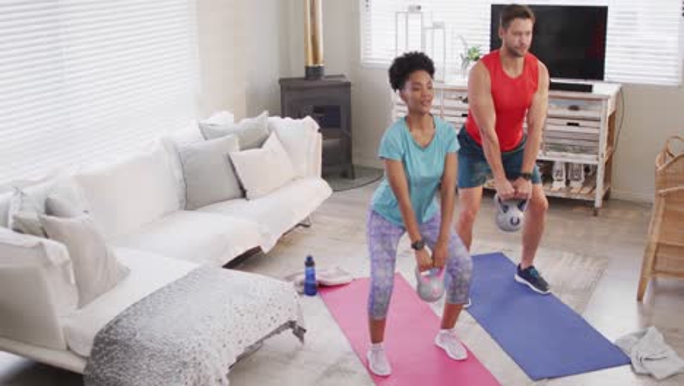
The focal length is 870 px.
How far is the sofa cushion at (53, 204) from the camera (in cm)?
396.5
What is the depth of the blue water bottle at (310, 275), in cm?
459.0
